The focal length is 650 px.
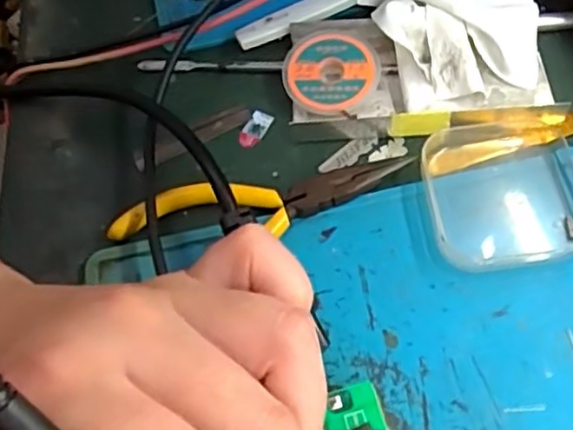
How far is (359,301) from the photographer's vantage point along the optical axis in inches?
10.32

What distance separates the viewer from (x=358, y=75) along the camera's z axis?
0.301 meters

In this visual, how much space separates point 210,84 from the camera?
326 mm

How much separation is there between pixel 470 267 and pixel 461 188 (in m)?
0.037

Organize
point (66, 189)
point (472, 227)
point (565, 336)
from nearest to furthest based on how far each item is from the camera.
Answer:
point (565, 336) < point (472, 227) < point (66, 189)

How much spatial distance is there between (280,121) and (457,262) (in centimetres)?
10.6

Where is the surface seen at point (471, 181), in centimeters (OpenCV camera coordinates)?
(8.2, -1.5, 28.0)

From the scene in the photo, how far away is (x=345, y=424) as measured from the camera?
0.218 metres

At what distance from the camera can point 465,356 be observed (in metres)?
0.247

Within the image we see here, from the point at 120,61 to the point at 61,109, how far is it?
1.47 inches

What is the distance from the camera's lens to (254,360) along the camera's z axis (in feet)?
0.577

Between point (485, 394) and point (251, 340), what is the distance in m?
0.108

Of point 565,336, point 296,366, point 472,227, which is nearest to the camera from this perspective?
point 296,366

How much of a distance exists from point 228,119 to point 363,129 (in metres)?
0.065

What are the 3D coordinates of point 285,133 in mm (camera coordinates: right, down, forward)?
(0, -39, 303)

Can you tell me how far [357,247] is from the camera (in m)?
0.272

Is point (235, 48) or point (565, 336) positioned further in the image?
point (235, 48)

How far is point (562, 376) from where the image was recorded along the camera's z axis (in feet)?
0.782

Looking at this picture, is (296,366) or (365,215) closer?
(296,366)

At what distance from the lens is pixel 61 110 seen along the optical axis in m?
0.328

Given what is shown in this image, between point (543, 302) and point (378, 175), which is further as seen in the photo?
point (378, 175)

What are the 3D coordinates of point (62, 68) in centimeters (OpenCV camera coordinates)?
(-11.0, -7.4, 32.7)

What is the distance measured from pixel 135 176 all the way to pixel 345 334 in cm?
12.0
